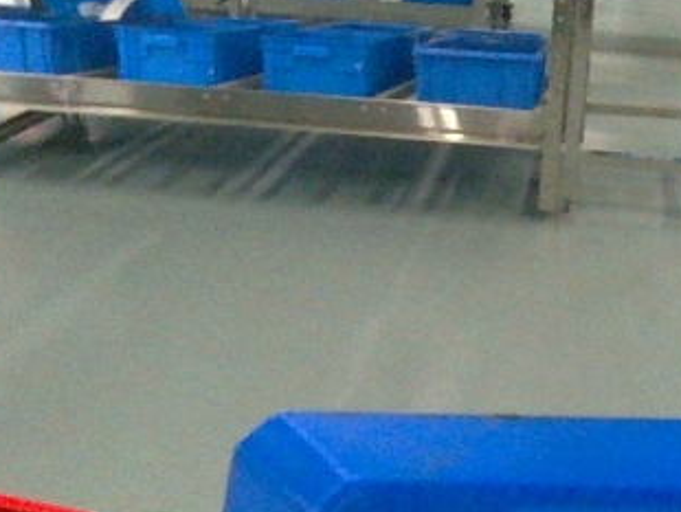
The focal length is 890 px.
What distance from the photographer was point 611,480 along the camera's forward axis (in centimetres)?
6.7

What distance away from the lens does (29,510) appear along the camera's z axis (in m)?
0.435

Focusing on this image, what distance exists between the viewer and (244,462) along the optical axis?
0.087 meters

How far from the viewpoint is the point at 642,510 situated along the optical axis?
0.204 feet

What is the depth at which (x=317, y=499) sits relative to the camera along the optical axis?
75 millimetres

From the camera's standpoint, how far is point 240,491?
0.285 feet

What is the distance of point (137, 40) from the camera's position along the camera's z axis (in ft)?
9.223
